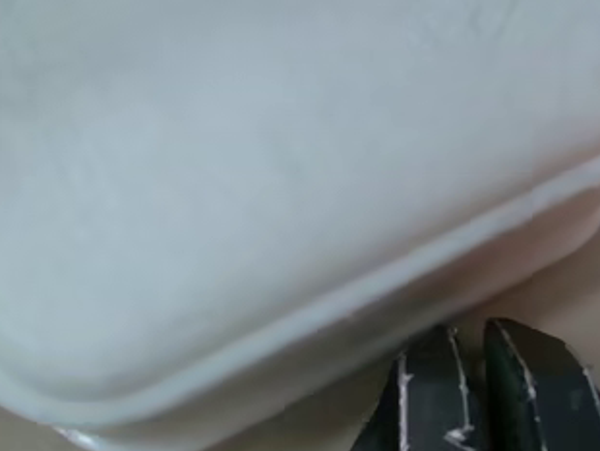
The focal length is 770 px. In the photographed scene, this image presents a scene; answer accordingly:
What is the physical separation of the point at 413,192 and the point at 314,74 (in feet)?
0.064

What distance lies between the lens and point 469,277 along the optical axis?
0.090 metres

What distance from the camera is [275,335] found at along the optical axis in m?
0.078

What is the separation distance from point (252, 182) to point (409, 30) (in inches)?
1.05

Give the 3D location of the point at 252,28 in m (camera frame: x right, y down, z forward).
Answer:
(-0.005, -0.023, 0.092)

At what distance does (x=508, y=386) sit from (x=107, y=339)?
1.55 inches

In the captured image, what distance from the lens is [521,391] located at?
7.0 centimetres

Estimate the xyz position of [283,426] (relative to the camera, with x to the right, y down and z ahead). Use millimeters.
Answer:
(-2, 25, 95)

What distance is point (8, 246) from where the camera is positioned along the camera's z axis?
0.081m

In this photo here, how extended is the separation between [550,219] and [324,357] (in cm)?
3.1

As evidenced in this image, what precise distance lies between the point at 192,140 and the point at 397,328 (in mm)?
32

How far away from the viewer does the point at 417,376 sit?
74 mm

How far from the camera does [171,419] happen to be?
0.274ft

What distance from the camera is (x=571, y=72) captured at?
83 millimetres

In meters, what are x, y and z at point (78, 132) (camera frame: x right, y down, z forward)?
(-0.024, -0.010, 0.087)

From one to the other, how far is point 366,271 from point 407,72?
2.4 centimetres

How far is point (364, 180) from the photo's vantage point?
79 millimetres

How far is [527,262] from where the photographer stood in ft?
0.311
